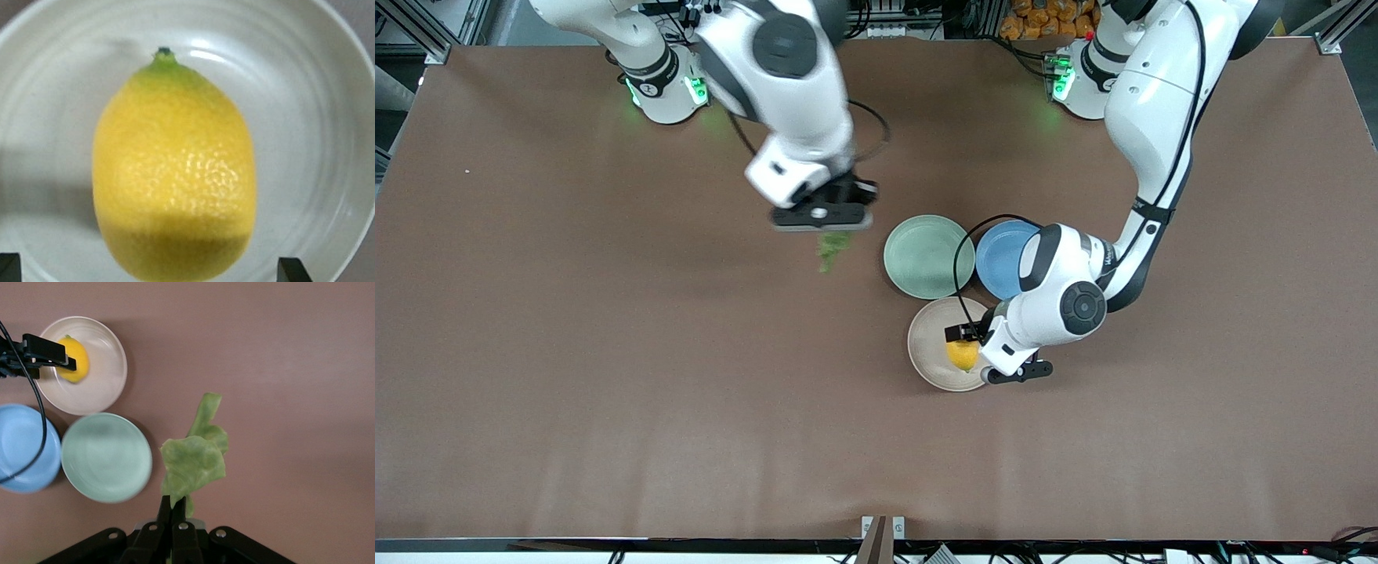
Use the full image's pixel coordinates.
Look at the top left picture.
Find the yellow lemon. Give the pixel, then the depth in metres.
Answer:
(174,170), 0.141 metres

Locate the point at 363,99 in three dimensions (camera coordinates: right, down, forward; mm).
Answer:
(80, -19, 197)

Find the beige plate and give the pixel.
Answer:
(296,64)

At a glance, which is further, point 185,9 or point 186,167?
point 185,9

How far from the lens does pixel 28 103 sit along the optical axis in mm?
171

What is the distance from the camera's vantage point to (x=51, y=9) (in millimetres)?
147

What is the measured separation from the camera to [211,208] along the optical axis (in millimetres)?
145

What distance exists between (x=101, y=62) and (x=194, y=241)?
8.1 cm

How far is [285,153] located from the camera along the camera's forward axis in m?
0.213

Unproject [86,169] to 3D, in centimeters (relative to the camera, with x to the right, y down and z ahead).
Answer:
(-4.5, 1.2, 19.2)

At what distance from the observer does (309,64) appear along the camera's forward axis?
192mm

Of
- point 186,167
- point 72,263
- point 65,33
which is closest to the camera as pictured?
point 186,167

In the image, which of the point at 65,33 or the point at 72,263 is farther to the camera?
the point at 72,263

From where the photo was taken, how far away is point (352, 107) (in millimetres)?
201

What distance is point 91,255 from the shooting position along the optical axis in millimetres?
207

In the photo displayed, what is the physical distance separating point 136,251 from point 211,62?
0.086 metres

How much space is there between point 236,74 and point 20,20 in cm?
9.3

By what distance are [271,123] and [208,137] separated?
69 millimetres

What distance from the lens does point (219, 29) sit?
7.12 inches
